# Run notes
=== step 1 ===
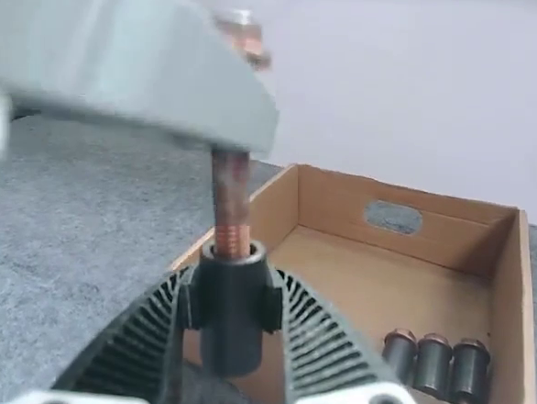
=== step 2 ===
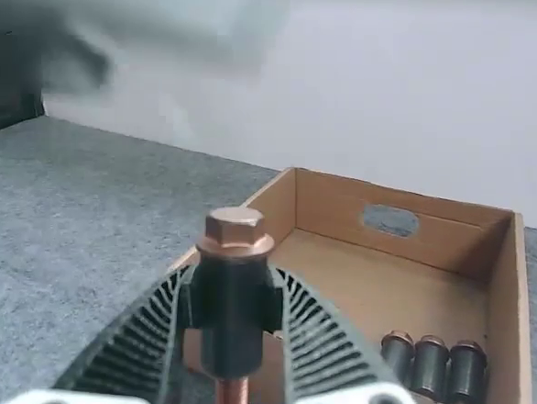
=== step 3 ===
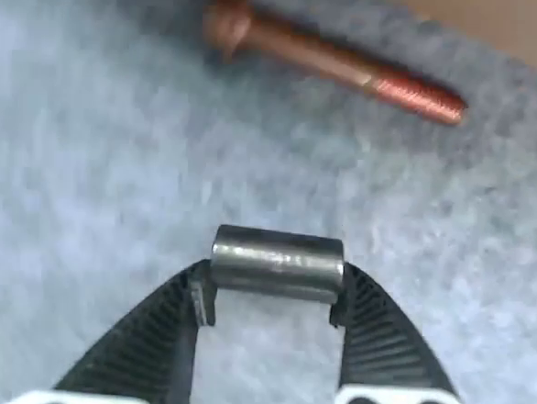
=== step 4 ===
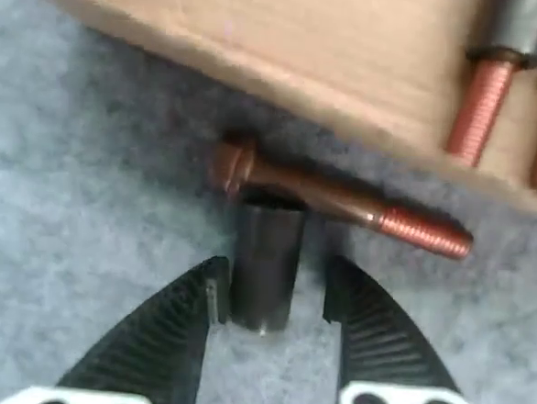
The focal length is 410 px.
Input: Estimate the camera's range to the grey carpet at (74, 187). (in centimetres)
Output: 13.2 cm.
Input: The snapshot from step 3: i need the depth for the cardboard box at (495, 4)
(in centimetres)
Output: 8.6 cm.
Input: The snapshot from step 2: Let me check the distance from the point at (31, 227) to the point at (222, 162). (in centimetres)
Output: 24.4 cm.
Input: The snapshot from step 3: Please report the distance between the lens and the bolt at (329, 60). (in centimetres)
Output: 11.6 cm.
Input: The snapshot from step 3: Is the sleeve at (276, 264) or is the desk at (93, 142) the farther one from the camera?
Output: The desk.
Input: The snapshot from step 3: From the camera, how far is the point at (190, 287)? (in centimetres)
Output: 11.0 cm.
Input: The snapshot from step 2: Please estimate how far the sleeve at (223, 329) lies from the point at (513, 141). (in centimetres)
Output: 37.4 cm.
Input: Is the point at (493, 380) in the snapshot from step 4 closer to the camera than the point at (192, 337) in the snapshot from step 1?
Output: Yep.
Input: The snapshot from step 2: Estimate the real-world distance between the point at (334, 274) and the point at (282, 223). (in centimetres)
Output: 6.8 cm.
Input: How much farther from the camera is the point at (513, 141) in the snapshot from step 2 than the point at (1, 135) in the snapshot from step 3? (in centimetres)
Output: 24.7 cm.
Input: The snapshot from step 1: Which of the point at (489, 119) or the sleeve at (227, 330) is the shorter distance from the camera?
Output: The sleeve at (227, 330).
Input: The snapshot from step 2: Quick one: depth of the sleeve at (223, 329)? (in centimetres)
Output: 11.5 cm.
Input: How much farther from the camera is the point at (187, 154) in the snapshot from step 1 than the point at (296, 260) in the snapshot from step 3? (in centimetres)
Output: 47.8 cm.
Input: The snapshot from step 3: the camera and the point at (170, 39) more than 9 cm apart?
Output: Yep.
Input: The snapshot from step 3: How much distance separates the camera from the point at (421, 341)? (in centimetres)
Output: 9.1 cm.
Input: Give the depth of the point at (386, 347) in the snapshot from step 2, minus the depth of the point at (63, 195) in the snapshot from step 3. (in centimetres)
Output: 11.2 cm.
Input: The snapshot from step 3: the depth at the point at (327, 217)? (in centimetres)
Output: 13.5 cm.
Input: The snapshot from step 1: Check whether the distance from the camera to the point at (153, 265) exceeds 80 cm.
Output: Nope.
